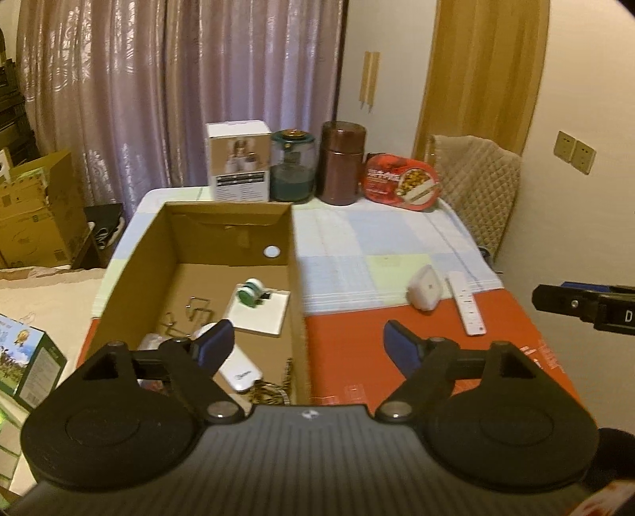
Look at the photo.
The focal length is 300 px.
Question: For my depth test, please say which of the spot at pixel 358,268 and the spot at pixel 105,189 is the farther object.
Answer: The spot at pixel 105,189.

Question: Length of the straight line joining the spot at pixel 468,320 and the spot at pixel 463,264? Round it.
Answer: ~7 in.

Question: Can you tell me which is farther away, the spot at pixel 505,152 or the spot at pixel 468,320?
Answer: The spot at pixel 505,152.

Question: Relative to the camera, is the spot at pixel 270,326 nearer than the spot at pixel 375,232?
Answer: Yes.

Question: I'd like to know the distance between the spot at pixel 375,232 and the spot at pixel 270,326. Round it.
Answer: ~13 in.

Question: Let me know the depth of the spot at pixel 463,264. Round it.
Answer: ~23 in.

